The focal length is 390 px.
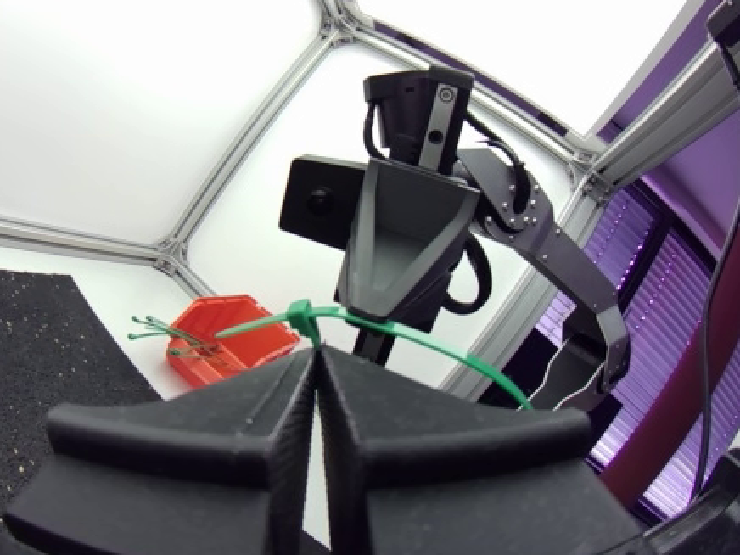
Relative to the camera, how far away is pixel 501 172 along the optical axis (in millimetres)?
257

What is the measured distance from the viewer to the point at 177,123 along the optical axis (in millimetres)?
661

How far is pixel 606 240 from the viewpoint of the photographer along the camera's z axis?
7.633 feet

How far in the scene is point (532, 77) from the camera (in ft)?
2.068

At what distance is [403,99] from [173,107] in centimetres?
59.9

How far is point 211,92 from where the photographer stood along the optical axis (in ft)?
2.240

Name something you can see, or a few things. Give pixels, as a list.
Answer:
- tie (421,343)

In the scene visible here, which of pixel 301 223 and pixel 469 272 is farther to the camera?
pixel 469 272

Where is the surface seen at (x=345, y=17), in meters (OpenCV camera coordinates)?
(-0.041, -0.633, 0.788)

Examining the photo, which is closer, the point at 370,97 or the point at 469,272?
the point at 370,97

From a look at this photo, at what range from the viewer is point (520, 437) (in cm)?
4.1

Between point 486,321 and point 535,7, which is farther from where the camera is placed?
point 486,321

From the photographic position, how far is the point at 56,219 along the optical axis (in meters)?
0.533

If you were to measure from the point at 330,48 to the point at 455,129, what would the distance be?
0.857m

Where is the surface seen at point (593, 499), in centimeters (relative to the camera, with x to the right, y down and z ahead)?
(2.6, 2.5, 3.3)

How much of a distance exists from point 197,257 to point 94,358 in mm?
510

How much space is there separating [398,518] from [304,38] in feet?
3.241

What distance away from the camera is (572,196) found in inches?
28.58
